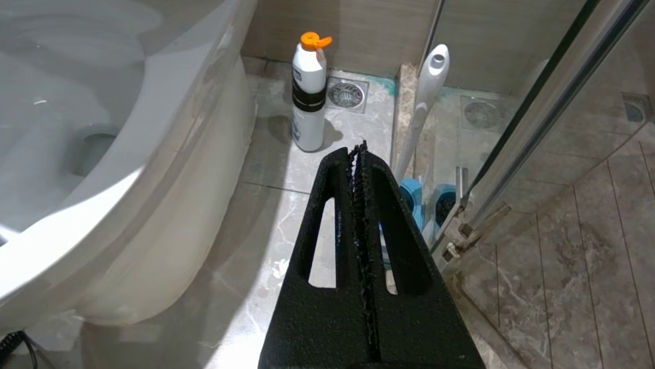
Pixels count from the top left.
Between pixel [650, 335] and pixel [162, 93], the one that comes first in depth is pixel [162, 93].
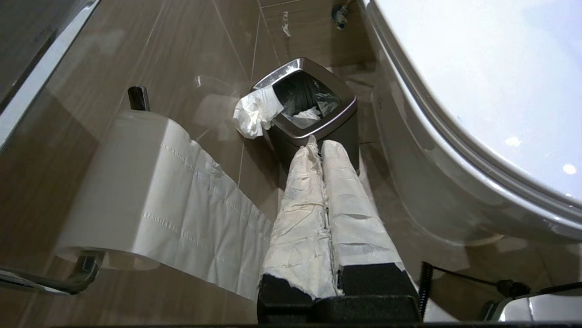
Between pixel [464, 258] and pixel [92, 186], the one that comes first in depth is pixel [92, 186].
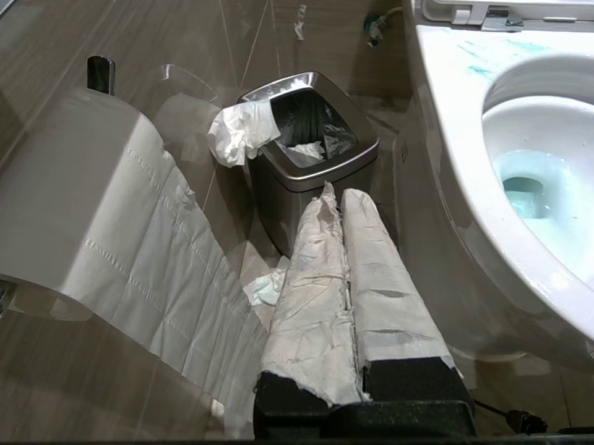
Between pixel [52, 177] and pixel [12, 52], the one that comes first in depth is pixel [52, 177].
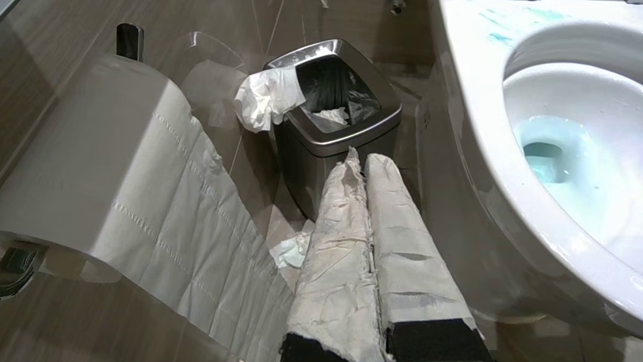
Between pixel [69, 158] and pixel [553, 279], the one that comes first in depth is pixel [69, 158].
